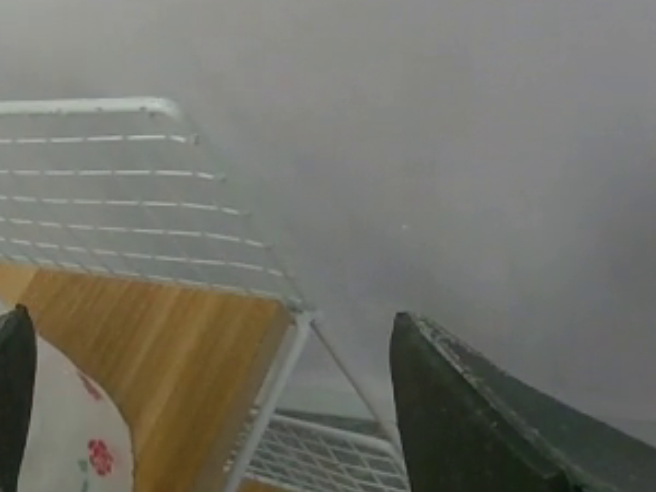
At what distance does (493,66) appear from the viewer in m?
0.40

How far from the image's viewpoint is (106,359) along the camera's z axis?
231mm

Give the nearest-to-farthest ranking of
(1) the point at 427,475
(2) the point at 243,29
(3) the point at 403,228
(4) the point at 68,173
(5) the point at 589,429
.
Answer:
(5) the point at 589,429
(1) the point at 427,475
(2) the point at 243,29
(3) the point at 403,228
(4) the point at 68,173

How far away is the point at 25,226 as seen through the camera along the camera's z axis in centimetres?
63.4

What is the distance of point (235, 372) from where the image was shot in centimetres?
21.2

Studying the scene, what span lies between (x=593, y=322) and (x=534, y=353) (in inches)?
2.29

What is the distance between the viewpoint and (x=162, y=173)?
1.758 ft

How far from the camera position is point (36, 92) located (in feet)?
1.67

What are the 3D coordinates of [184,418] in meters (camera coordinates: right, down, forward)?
(-0.035, 0.042, 0.209)

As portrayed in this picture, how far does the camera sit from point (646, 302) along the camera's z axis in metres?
0.51

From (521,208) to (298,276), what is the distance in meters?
0.18

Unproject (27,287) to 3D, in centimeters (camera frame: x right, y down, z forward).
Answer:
(-9.6, 1.3, 26.6)

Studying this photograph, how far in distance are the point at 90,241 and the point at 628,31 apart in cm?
41.3

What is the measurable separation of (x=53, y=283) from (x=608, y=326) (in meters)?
0.38

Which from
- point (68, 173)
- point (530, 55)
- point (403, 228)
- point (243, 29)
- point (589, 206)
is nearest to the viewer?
point (530, 55)

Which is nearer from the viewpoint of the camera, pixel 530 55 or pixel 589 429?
pixel 589 429

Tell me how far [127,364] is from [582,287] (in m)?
0.35

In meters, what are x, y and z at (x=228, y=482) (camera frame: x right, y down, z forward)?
(-0.024, 0.057, 0.205)

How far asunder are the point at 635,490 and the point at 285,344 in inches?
5.86

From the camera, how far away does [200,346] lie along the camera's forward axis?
221 millimetres

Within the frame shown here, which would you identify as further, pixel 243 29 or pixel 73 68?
pixel 73 68

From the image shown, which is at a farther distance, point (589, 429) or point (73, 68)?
point (73, 68)

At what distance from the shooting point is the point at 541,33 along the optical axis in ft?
1.24
